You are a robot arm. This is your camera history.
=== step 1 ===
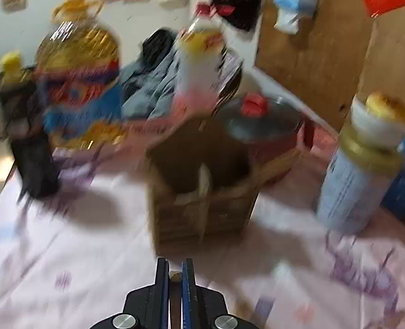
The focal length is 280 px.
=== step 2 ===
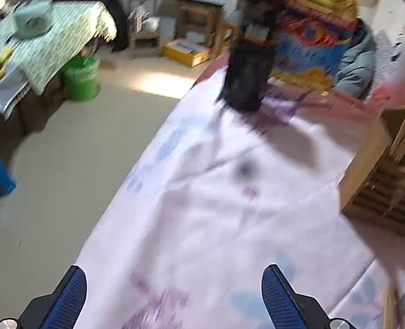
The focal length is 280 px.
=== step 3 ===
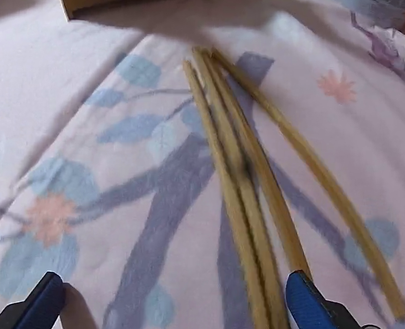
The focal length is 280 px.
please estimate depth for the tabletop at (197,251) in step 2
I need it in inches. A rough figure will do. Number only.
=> 12
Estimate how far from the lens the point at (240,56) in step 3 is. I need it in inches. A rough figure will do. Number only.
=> 8
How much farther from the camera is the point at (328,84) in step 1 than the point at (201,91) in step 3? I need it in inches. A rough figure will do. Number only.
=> 27
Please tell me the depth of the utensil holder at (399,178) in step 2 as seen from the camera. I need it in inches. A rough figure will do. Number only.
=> 12
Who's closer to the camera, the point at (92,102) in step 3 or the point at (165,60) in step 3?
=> point at (92,102) in step 3
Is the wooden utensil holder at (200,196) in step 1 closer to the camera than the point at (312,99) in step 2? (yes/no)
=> Yes.
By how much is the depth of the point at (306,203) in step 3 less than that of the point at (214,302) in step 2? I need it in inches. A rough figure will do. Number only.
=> 5
